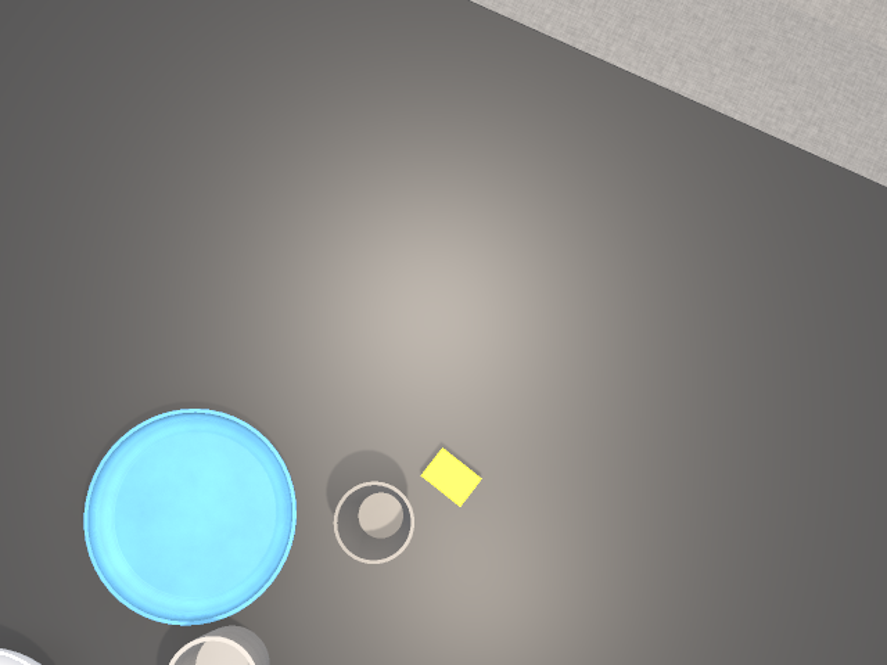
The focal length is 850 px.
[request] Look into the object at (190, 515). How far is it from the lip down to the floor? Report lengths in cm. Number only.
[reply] 1.6
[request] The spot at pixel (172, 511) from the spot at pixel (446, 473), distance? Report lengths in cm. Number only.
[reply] 26.2
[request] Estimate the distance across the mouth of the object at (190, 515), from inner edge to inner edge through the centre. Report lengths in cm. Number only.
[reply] 19.0
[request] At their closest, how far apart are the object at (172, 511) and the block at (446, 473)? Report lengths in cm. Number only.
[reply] 11.8
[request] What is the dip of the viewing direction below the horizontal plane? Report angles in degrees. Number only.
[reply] 82
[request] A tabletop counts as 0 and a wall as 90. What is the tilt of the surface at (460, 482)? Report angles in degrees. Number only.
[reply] 0
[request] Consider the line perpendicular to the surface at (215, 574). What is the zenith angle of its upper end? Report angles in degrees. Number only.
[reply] 0
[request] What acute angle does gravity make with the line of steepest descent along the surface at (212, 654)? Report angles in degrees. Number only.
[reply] 90
